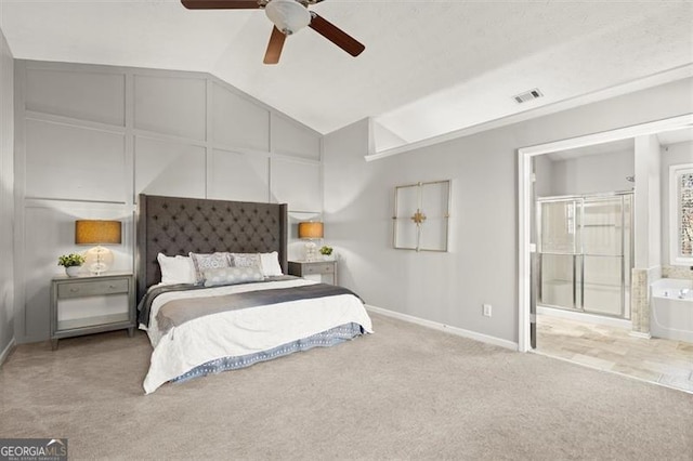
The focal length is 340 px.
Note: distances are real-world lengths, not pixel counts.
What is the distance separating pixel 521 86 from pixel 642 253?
2.46 metres

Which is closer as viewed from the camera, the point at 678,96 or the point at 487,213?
the point at 678,96

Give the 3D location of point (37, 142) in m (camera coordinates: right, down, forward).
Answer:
(-3.28, -0.94, 3.65)

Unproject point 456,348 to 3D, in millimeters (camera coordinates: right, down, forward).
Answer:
(1105, 1193, 3463)

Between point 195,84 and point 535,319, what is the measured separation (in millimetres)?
5006

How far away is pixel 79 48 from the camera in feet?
11.8

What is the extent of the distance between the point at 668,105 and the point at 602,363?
2233 millimetres

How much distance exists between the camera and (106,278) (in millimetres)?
3621

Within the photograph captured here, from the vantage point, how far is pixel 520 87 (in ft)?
11.9

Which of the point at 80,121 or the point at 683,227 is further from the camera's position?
the point at 683,227

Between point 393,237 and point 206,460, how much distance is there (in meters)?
3.50

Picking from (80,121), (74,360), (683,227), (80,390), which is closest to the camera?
(80,390)

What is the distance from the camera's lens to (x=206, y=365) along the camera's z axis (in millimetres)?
2807

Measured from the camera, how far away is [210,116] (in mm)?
4746

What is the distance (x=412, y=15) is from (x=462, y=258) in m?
2.51

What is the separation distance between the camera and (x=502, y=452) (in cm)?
184

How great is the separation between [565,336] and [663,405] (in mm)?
1744

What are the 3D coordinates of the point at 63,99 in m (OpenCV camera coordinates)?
(-3.12, -1.45, 3.79)

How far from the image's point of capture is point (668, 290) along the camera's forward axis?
13.9 feet

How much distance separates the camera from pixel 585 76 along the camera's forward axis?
3225 mm

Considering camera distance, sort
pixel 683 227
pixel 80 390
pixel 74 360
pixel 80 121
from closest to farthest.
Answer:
pixel 80 390
pixel 74 360
pixel 80 121
pixel 683 227

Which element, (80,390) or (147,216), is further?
(147,216)

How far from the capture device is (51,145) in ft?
12.2
